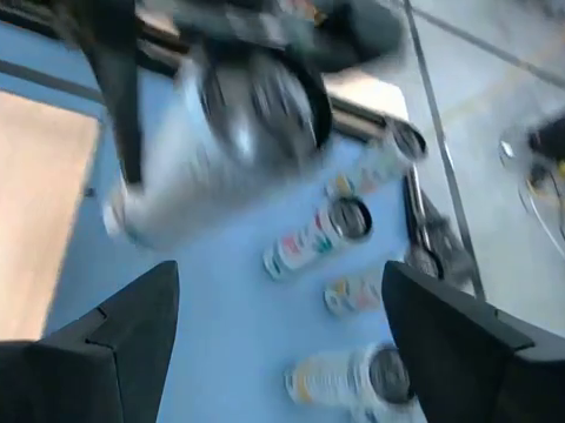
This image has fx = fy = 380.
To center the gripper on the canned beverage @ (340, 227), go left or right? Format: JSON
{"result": "right"}

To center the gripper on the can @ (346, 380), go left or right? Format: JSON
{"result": "right"}

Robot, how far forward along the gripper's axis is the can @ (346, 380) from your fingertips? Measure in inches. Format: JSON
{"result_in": 7.0}

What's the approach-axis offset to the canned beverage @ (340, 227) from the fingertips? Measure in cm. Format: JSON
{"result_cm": 25.5}

